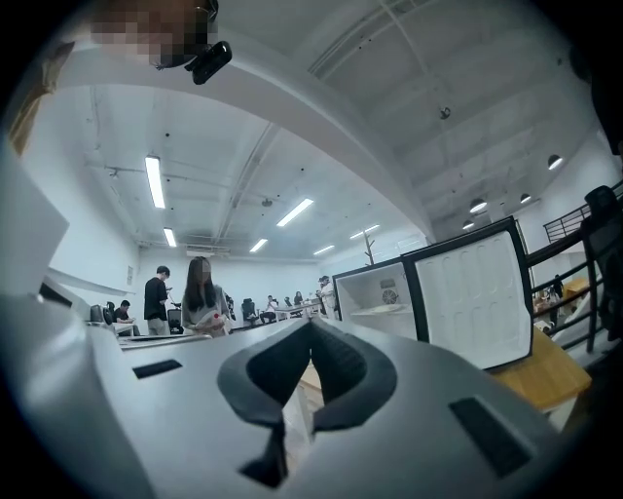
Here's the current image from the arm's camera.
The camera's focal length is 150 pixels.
How far away does the fridge at pixel [381, 291] sit from the point where this was shot (m)? Just the number.

0.75

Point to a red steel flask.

Red steel flask not found

Estimate the camera's range to the spot at pixel [278, 114]. Answer in m. Just the number.

0.68

Next, the distance between the spot at pixel [434, 237] and the spot at pixel [252, 188]. Answer in m. Just the number.

5.86

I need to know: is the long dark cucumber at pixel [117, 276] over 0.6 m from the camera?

No long dark cucumber in view

